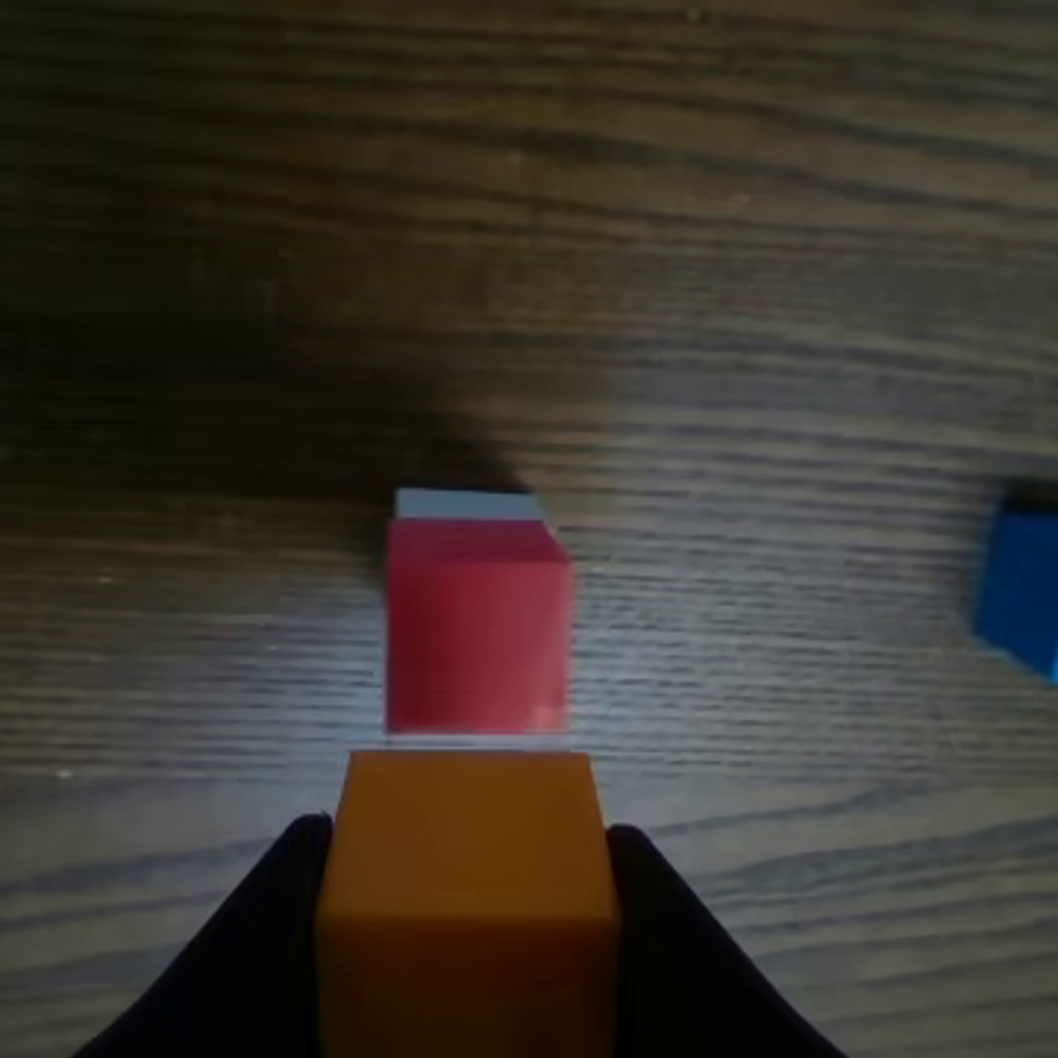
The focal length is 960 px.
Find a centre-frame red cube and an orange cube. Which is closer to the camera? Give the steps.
Centre-frame red cube: pixel (477, 624), depth: about 12.7 cm
Orange cube: pixel (462, 903), depth: about 8.1 cm
Depths: 8.1 < 12.7
Answer: orange cube
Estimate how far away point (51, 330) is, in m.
0.169
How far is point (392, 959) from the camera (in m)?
0.080
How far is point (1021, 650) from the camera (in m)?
0.180
